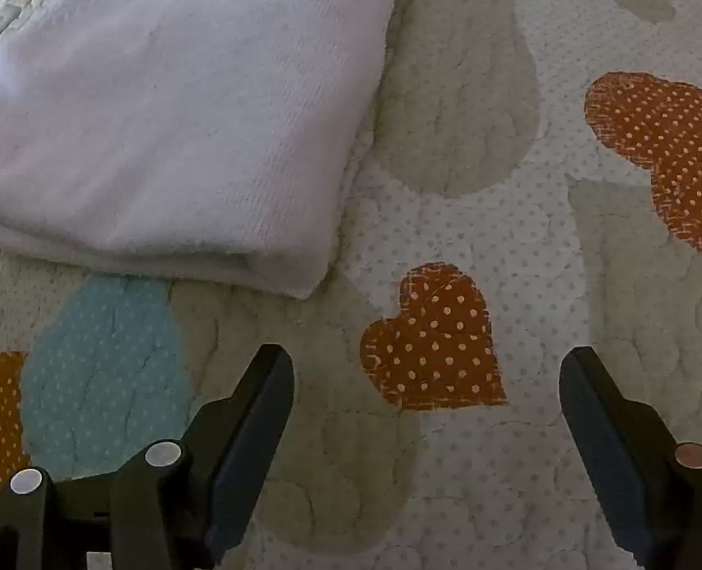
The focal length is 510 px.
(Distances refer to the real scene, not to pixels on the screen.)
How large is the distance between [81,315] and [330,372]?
97mm

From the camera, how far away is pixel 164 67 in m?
0.160

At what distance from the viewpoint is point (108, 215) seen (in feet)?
0.489

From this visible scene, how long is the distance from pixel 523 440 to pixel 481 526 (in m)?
0.026

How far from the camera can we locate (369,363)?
14.2cm

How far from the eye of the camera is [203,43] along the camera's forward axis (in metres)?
0.157

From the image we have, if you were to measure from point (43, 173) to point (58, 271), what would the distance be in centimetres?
3.9

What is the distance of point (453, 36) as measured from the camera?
0.200 meters

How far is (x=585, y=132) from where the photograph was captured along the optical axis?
0.170 meters

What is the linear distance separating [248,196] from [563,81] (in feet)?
0.462

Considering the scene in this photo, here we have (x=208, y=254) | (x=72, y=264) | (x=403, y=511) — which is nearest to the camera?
(x=403, y=511)

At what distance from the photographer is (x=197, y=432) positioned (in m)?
0.087

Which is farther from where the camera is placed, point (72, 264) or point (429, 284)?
point (72, 264)

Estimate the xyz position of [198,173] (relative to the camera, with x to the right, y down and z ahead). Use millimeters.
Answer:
(-43, -30, 135)

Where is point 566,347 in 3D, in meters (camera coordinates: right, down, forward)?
(0.061, 0.019, 0.135)

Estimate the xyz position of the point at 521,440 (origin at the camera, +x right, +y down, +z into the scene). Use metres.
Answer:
(0.044, 0.043, 0.126)

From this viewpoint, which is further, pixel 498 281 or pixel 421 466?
pixel 498 281

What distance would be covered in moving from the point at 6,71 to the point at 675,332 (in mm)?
292

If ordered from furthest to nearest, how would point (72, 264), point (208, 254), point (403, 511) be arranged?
point (72, 264) > point (208, 254) > point (403, 511)

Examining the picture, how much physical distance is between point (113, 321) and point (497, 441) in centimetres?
12.9

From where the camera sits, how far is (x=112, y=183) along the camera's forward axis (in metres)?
0.151

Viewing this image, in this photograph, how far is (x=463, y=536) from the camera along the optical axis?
0.117m

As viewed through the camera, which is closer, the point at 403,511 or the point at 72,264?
the point at 403,511
